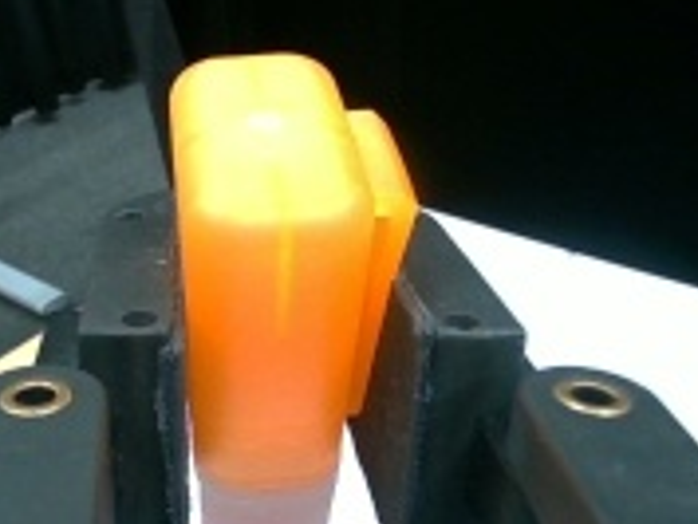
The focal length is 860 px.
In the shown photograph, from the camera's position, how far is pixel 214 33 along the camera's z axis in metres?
1.341

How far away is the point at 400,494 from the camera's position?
9.0cm

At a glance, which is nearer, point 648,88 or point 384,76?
point 648,88

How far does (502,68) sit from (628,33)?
15.7 cm

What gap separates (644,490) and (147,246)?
5.6 centimetres

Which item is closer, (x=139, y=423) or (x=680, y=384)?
(x=139, y=423)

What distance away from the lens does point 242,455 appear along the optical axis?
0.099 meters

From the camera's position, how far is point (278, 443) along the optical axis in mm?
98

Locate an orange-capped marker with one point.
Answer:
(274,325)

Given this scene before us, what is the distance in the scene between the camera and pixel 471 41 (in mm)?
1050

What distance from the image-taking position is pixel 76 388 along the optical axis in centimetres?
7.3

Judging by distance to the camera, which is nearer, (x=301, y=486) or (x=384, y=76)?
(x=301, y=486)

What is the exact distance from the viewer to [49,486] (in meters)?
0.061

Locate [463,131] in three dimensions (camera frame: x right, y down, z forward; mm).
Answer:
(134, -159, 1106)

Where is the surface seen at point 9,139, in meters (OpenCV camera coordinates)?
(-0.953, -0.347, 2.310)

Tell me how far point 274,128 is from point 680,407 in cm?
36.5

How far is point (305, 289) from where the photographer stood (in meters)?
0.083

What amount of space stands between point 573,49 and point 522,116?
3.95 inches
